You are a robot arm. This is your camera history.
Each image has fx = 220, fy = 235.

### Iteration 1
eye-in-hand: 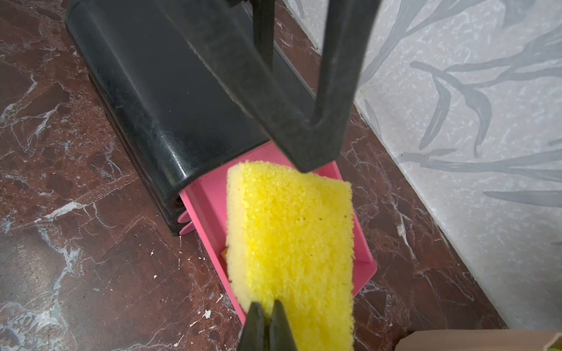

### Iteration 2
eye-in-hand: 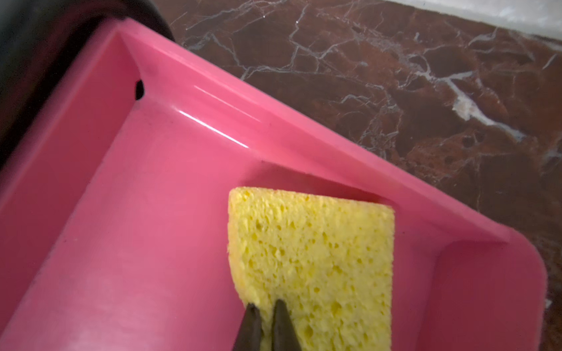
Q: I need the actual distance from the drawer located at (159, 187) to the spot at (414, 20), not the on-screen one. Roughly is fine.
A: 12 inches
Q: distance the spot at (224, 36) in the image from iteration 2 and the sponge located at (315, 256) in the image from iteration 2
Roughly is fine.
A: 11 inches
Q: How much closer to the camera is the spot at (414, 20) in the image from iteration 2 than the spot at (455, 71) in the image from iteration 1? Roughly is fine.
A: 7 inches
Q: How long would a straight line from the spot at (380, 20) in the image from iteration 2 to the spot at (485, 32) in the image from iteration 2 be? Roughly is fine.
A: 4 inches
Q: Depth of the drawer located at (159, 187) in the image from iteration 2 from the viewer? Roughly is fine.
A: 4 inches
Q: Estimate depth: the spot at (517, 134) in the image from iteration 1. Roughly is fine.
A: 16 inches
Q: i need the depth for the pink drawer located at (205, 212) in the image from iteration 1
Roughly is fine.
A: 8 inches
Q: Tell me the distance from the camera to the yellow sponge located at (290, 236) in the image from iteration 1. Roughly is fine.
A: 4 inches
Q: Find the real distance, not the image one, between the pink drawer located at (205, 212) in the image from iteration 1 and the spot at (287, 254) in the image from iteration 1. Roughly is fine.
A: 5 inches
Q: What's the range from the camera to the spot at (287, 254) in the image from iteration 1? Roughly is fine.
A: 4 inches
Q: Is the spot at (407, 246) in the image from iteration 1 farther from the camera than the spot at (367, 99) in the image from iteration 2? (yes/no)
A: yes
